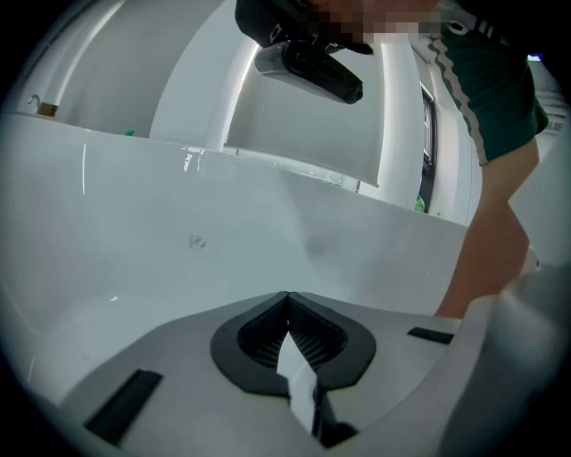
further back: the point at (380,193) or the point at (162,226) = the point at (380,193)
3D dist the point at (330,138) to the point at (369,122) = 276 mm
the point at (330,138) z-depth = 492 mm
